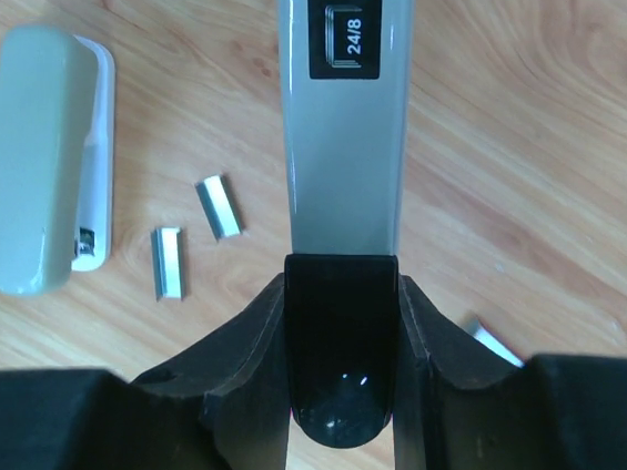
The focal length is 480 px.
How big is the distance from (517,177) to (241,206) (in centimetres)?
13.1

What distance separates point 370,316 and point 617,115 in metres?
0.172

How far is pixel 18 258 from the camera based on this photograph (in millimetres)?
187

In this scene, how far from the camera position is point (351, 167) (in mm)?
102

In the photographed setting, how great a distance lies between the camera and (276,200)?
0.228m

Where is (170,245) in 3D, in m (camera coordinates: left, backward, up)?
(0.069, -0.236, -0.005)

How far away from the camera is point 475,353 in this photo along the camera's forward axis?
3.25 inches

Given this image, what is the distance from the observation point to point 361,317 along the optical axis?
0.115 metres

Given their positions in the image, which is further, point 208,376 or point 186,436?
point 208,376

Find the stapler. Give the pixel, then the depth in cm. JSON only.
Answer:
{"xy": [346, 154], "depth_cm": 10.1}

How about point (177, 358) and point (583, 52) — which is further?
point (583, 52)

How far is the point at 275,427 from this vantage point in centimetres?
10.1

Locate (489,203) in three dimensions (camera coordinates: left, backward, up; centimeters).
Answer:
(-8.4, -22.2, 1.5)

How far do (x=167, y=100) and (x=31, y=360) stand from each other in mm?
158

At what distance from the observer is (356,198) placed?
0.106 metres

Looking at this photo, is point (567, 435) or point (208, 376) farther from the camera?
point (208, 376)

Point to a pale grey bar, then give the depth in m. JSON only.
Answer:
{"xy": [36, 154], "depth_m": 0.183}

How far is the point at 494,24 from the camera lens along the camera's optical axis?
0.658 ft
